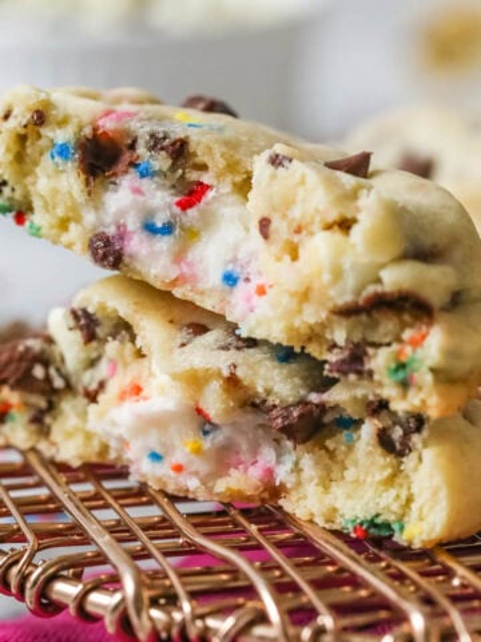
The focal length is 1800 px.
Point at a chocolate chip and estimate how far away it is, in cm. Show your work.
Position in the image: (386, 304)
Edge pixels: (333, 310), (428, 302)
Size in pixels = √((428 − 333)² + (310 − 302)²) = 95 px
True size ≈ 1.3 cm
Distance = focal length × true size ÷ size in pixels = 1800 × 1.3 ÷ 95 = 24.6 cm
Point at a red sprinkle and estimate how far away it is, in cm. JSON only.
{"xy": [194, 197], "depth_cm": 27.9}
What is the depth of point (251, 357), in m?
0.275
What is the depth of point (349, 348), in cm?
25.8
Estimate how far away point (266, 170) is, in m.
0.263
